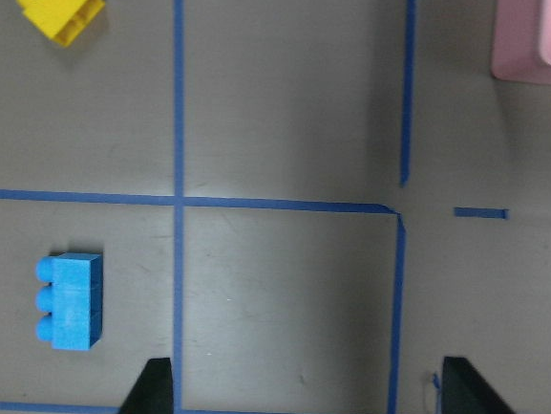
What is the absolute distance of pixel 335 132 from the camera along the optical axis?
0.468m

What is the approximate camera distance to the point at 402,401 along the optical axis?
498mm

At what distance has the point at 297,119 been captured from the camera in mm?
466

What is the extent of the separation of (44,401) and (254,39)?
0.454 metres

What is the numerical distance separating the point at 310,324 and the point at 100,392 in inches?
9.61

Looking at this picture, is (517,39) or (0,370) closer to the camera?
(517,39)

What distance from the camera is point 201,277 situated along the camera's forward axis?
1.574 ft

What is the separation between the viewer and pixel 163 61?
18.01 inches

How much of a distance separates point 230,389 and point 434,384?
228 millimetres

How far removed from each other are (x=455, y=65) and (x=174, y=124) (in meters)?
0.303

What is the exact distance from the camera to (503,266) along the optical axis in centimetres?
48.6

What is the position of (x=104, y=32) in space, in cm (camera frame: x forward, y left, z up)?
(45.4, 17.6, 17.9)

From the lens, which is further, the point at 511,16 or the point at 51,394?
the point at 51,394

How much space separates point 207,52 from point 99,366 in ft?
1.176

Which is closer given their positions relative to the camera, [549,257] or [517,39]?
[517,39]

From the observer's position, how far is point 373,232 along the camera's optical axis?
47.9 cm

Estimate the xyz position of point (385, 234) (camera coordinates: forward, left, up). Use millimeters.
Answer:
(480, -119, -30)

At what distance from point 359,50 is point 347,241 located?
202mm

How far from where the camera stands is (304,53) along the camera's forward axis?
460 mm

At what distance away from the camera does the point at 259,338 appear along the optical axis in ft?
1.599

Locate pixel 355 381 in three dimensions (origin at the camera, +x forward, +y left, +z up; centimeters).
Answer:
(49.4, -8.9, -19.5)
